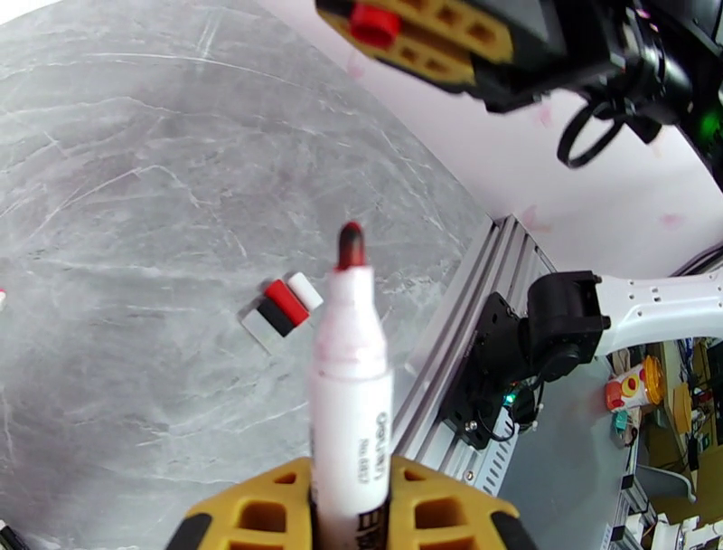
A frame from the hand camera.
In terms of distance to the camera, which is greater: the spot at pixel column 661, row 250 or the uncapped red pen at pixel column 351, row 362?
The spot at pixel column 661, row 250 is further away.

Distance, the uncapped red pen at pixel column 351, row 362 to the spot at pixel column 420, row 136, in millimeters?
My estimate is 602 mm.

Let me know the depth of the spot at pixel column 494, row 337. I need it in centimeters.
38.1 cm, roughly.

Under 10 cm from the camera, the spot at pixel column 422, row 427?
No.

